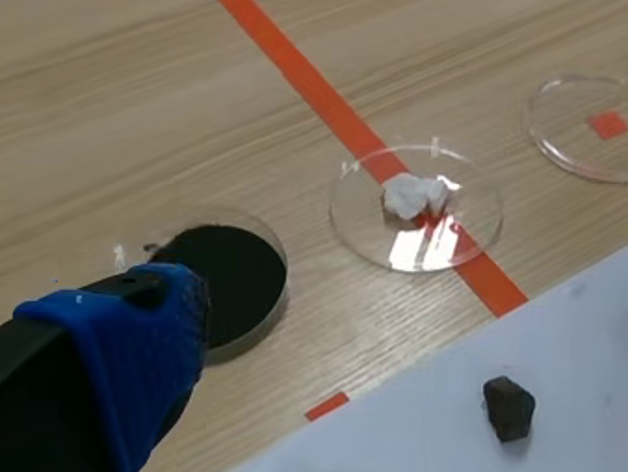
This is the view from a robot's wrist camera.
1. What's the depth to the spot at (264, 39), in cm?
Its depth is about 48.8 cm.
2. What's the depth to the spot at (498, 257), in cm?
Its depth is about 36.2 cm.
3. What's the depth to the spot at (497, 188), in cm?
Its depth is about 39.3 cm.
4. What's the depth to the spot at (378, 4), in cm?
Its depth is about 50.8 cm.
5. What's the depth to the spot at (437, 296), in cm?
Its depth is about 34.9 cm.
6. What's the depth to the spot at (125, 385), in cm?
Its depth is about 9.6 cm.
